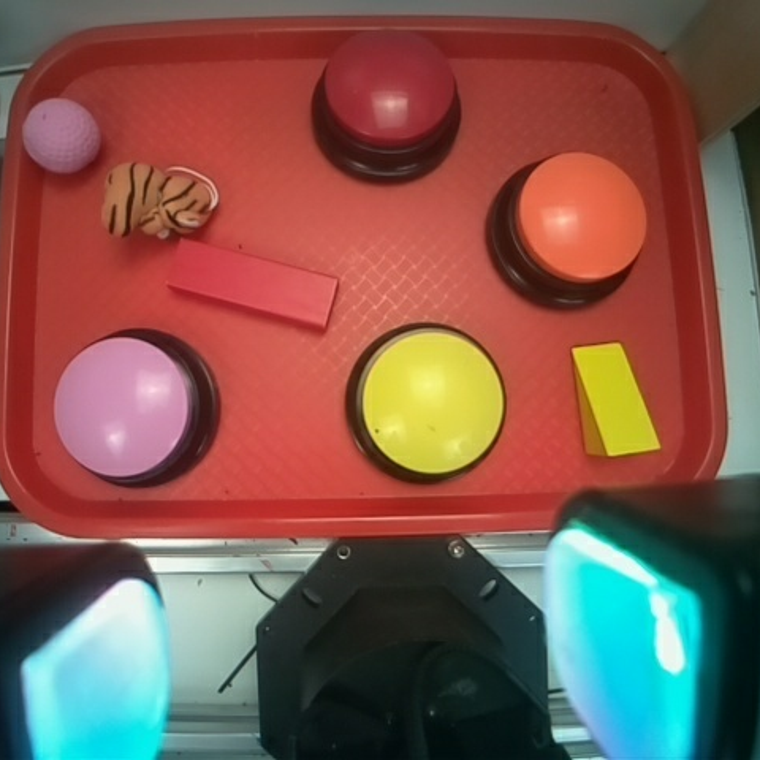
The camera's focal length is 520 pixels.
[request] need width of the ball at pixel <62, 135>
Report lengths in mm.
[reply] Looks like 40 millimetres.
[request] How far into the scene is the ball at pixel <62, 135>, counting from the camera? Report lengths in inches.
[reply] Estimated at 10.5 inches.
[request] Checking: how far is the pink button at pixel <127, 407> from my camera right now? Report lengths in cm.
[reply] Estimated at 25.7 centimetres.
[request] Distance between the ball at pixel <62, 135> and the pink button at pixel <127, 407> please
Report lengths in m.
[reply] Looks like 0.150 metres.
